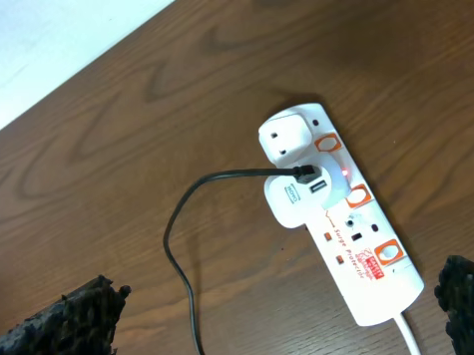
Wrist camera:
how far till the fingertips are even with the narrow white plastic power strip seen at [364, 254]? About 15.4 cm.
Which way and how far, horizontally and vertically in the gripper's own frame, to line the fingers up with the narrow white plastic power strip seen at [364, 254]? 8.4 cm to the right, 10.4 cm down.
